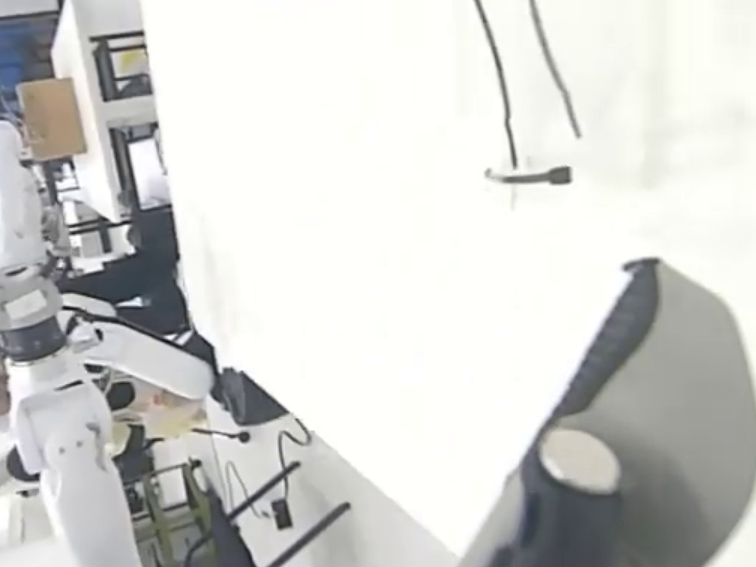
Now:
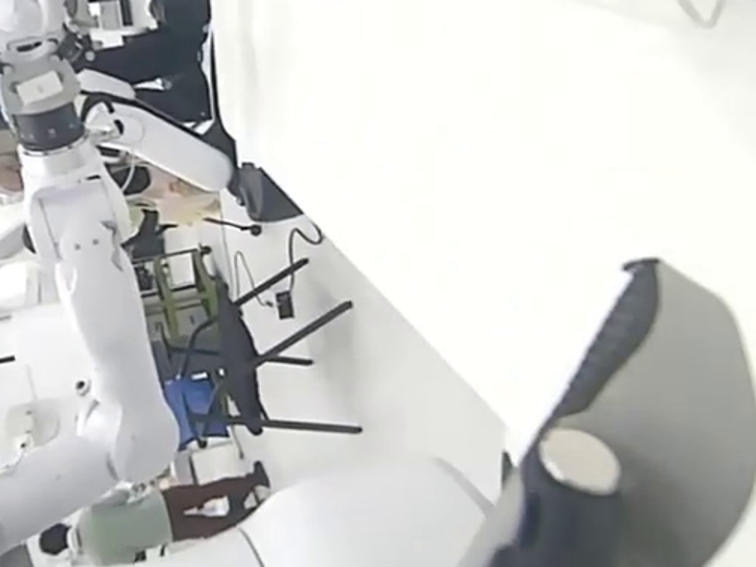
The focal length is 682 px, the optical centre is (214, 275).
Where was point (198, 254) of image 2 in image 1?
[188, 468]
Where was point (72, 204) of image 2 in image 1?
[57, 410]
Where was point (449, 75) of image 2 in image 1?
[376, 259]
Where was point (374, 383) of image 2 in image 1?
out of view
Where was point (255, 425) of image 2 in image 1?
out of view
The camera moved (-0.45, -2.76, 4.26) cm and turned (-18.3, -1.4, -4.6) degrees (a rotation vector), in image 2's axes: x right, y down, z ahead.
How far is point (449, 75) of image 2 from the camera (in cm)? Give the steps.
Match in image 1: (376, 259)
Lens distortion: small
Without the rotation = (376, 259) rotated by (18.3, 1.4, 4.6) degrees = (414, 46)
Shift in x = 414 − 449 = -35 px
Pixels from centre = 414 − 214 = 200 px
Depth = (focal length × move right − pixels from centre × move ahead) / shift = (682 × (-0.45) − 200 × 4.26) / (-35) = (-306.9 − 852) / (-35) = -1158.9 / (-35) = 33.1 cm
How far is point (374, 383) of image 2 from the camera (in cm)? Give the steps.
Match in image 1: out of view, so can't triangulate
Estimated depth ≈ 237.6 cm
